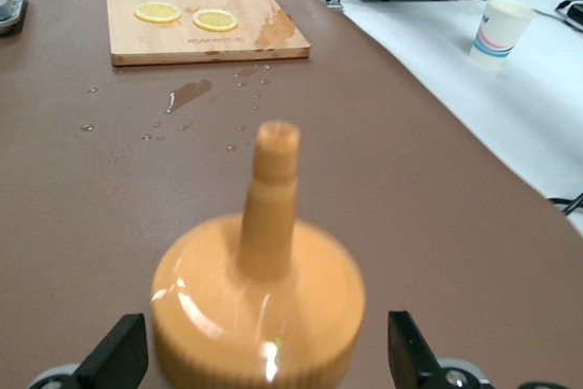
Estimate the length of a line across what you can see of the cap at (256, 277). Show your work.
Real size ~ 7.2 cm
Endpoints: (192, 229), (353, 350)
Size in the image = sqrt((353 - 192)**2 + (350 - 229)**2) = 201 px
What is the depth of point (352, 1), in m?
0.747
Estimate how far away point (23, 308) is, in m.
0.246
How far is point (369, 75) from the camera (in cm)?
52.8
